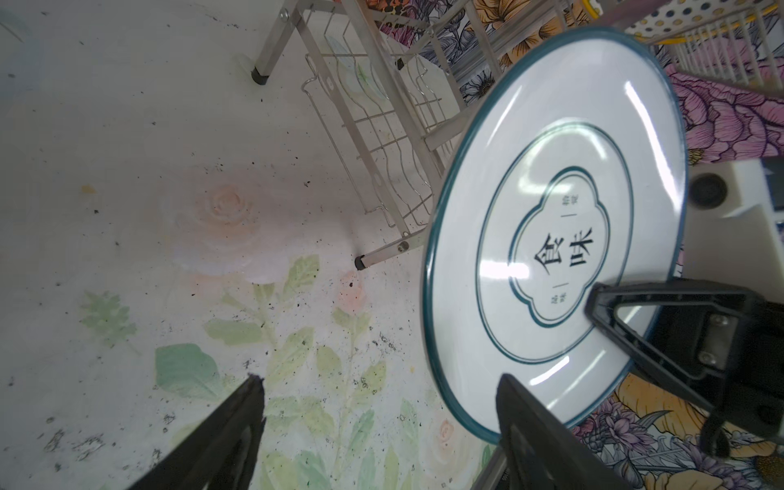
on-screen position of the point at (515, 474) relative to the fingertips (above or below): Below
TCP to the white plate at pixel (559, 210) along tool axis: 6 cm
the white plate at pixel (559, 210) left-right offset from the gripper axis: Right 8 cm
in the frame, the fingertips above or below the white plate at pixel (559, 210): Below
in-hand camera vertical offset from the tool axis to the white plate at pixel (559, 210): Up 4 cm
